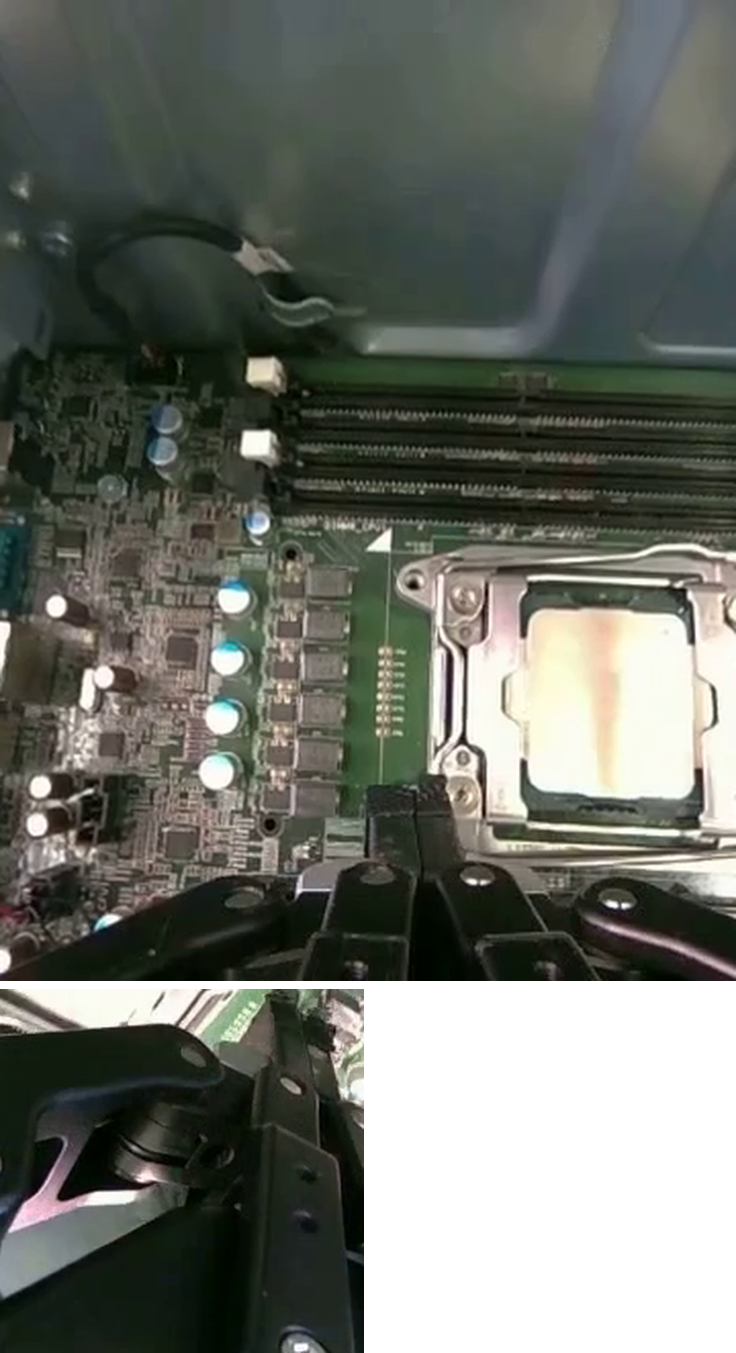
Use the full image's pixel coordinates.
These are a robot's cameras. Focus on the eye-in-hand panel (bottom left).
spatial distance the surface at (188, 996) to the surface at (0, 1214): 4.8 in
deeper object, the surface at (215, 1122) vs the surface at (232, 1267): The surface at (215, 1122)
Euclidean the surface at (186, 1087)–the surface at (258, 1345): 2.1 in
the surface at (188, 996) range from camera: 7.1 in
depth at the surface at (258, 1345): 2.5 in
